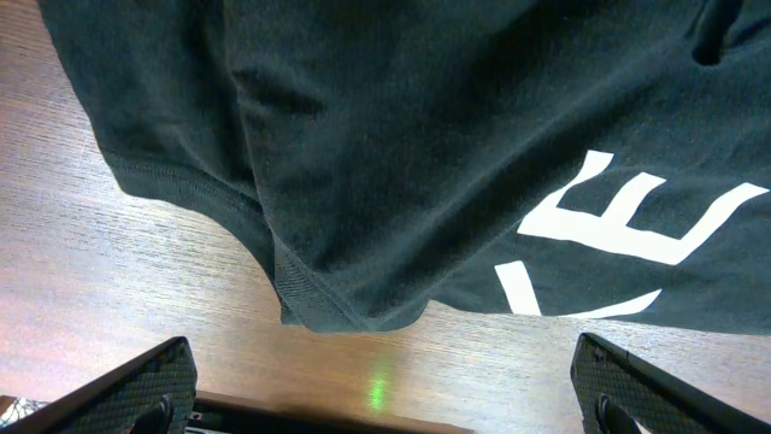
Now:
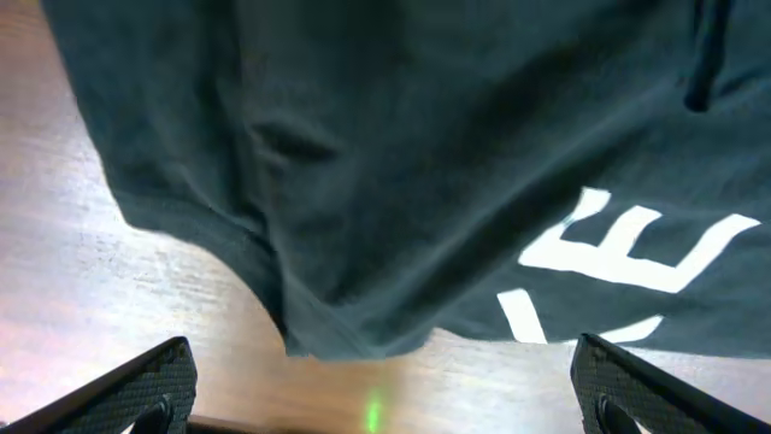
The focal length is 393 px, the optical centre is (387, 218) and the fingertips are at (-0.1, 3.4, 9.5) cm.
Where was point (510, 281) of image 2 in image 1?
[507, 251]
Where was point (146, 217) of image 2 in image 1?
[141, 184]
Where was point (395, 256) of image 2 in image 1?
[388, 220]
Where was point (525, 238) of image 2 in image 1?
[525, 204]
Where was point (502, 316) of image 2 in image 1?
[499, 288]
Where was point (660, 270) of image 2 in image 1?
[662, 241]
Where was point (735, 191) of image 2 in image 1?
[746, 155]
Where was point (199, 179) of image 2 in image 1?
[192, 140]
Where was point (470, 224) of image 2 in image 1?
[467, 188]
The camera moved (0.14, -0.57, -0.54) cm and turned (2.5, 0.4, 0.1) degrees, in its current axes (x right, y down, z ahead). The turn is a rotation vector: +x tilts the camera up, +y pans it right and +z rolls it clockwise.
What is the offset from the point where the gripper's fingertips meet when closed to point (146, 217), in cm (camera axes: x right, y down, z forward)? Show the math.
Same point in image 1: (141, 184)
Lens distortion: small, but the shift is too small to rely on once the turn is undone
Depth by eye: about 17.5 cm
Right of the camera: about -10.9 cm
Down from the camera: about 0.0 cm
From the fingertips = (right, down, depth) - fingertips = (-10.9, 0.0, 17.5) - (-0.1, 3.4, 9.5) = (-10.8, -3.4, 8.0) cm
Between the fingers? no
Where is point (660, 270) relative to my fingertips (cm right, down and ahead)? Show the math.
Same point in image 1: (662, 241)
Lens distortion: small
Without the rotation = (662, 241) rotated by (-2.5, -0.4, -0.1) degrees = (659, 258)
Parallax in y = 258 - 270 = -12 px
Pixels from centre = 258 - 218 = 40 px
Depth = (focal length * move down - pixels from centre * move ahead) / parallax = (393 * (-0.57) - 40 * (-0.54)) / (-12) = (-224.01 - (-21.6)) / (-12) = -202.41 / (-12) = 16.9 cm
Right of the camera: about 11.9 cm
Down from the camera: about 2.3 cm
From the fingertips = (right, down, depth) - fingertips = (11.9, 2.3, 16.9) - (-0.1, 3.4, 9.5) = (12.0, -1.1, 7.4) cm
Between the fingers? no
